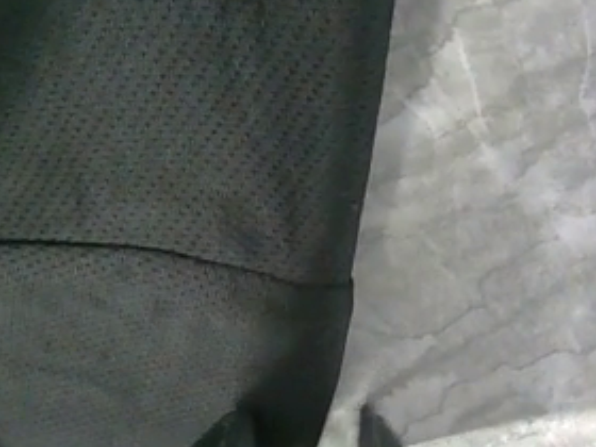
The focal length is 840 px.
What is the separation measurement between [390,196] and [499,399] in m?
0.043

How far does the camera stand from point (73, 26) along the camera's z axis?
4.23 inches

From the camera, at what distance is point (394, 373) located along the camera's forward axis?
0.456ft

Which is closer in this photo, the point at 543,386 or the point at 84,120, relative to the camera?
the point at 84,120

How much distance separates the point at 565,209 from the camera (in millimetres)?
118

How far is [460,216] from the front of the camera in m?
0.121

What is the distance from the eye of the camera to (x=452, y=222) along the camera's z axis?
0.122 m

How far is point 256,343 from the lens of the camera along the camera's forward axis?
0.431 ft

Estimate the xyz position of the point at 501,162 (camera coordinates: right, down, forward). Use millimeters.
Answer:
(28, -8, 116)

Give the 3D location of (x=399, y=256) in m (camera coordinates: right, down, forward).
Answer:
(0.015, 0.005, 0.126)

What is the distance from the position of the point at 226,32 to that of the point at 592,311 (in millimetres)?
68

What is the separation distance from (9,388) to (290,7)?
0.280 feet

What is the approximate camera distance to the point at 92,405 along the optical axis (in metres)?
0.146

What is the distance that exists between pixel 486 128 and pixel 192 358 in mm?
59

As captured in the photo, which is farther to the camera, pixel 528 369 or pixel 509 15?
pixel 528 369

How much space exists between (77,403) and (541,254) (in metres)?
0.083

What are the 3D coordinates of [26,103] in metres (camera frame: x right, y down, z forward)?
(-0.036, -0.015, 0.114)

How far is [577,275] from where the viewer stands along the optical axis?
123 millimetres

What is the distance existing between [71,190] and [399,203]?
47 mm

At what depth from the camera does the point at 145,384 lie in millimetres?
141

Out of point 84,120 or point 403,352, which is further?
point 403,352
